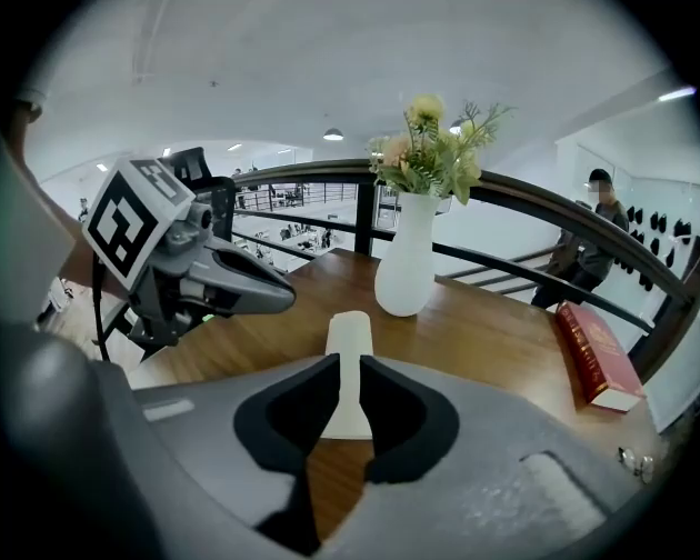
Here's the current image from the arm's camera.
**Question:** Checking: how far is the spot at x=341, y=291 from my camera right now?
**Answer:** 14 inches.

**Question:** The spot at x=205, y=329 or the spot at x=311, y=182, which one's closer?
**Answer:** The spot at x=205, y=329.

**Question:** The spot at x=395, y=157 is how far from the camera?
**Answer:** 7 inches.

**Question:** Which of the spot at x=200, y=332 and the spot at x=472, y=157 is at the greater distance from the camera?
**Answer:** The spot at x=200, y=332.

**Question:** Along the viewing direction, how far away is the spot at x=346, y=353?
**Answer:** 8 inches.

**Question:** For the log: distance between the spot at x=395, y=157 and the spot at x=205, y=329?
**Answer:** 16 inches.

